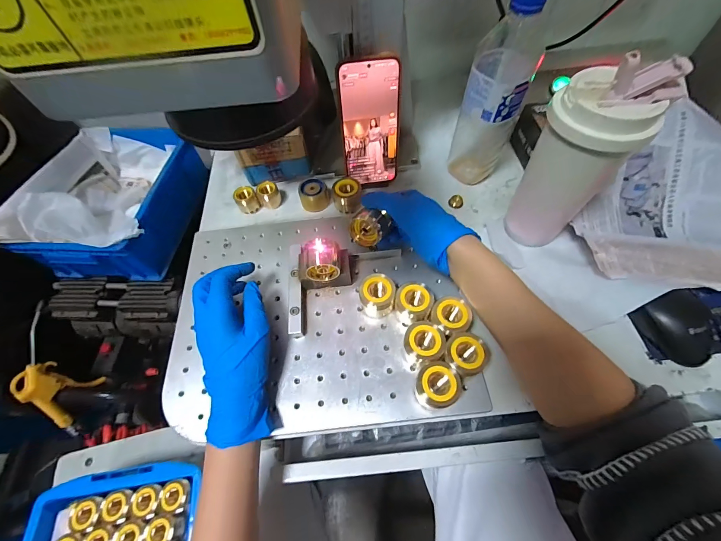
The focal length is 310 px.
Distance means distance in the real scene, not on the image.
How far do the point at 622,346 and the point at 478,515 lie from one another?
0.886 feet

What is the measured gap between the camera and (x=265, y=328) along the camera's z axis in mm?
315

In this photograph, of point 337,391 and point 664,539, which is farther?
point 337,391

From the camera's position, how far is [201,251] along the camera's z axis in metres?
0.425

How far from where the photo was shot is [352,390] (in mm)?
328

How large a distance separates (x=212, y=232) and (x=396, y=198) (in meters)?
0.268

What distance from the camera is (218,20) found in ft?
0.308

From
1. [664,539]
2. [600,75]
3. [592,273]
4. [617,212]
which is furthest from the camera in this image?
[617,212]

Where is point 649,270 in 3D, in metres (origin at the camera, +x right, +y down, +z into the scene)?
(0.325, 0.000, 0.353)

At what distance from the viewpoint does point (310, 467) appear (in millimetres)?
340

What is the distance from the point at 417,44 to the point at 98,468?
106.9 centimetres

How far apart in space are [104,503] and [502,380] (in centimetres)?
57.3

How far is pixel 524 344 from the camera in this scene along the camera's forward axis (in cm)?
29.3

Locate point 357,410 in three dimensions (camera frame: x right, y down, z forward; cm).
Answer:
(-0.4, 14.3, 31.9)

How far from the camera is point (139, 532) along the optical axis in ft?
1.410

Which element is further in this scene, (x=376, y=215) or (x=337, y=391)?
(x=376, y=215)

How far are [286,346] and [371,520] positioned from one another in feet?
2.579

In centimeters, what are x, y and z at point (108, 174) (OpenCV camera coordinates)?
(-63.1, -24.1, 77.9)

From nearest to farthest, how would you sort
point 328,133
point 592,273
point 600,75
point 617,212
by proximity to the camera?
point 600,75 → point 592,273 → point 617,212 → point 328,133

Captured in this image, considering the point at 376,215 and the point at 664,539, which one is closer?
the point at 664,539

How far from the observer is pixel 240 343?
0.979ft

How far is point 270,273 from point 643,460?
39.0 centimetres

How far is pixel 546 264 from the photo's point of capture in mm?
381
